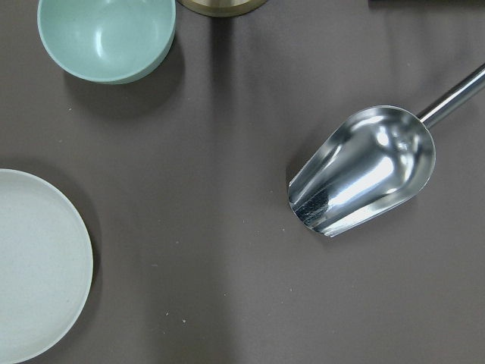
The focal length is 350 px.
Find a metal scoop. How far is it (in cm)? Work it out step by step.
Position in the image: (364, 171)
Endpoints: (373, 107), (416, 193)
Size in pixels = √((416 - 373)² + (193 - 107)²) = 96 px
Real size ≈ 9.4 cm
Distance from the camera = focal length · real size / size in pixels = 350 · 9.4 / 96 = 34.3 cm
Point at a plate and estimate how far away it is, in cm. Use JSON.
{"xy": [30, 265], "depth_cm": 37.6}
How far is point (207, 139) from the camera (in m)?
0.381
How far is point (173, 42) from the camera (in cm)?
38.9
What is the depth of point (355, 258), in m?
0.370
